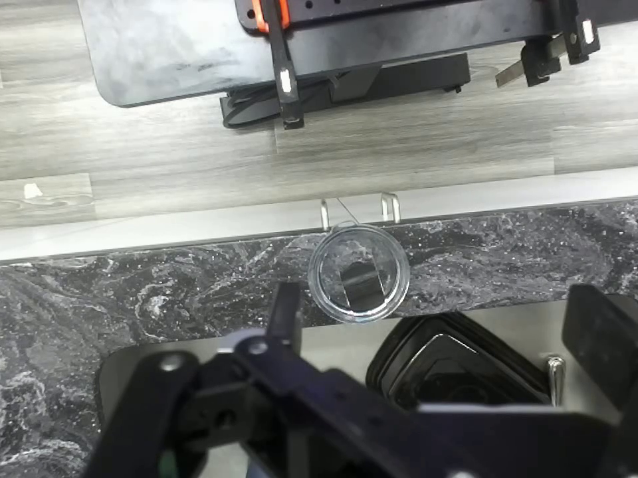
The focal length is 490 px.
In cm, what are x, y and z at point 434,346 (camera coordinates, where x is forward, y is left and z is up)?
(54.9, -13.2, -12.3)

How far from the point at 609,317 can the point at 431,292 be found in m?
0.309

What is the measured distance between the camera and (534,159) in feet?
4.221

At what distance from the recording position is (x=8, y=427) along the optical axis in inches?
18.01

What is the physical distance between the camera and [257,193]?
1.304 m

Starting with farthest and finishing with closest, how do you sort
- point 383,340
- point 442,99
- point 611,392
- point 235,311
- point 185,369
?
point 442,99
point 383,340
point 235,311
point 611,392
point 185,369

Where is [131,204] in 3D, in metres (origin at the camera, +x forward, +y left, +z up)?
(1.310, 0.490, 0.090)

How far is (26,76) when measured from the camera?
125.4 centimetres

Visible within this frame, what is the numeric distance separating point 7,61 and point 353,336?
3.872 feet

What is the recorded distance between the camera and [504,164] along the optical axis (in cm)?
128.9

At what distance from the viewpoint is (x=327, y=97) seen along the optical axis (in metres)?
1.205

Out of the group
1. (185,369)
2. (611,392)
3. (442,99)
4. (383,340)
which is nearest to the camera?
(185,369)

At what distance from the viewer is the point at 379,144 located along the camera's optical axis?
1.279 metres

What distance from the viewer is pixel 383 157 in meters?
1.285

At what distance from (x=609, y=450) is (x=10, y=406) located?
514 millimetres

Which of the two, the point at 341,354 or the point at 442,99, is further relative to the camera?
the point at 442,99

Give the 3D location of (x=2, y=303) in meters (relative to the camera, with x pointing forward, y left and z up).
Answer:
(0.443, 0.276, -0.057)

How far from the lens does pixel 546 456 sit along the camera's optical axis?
8.2 centimetres

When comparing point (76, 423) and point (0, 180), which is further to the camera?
point (0, 180)

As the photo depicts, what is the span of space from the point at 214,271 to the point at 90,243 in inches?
4.81

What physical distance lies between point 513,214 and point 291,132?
3.006 ft

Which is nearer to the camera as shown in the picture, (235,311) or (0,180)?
(235,311)

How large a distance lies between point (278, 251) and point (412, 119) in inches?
36.88
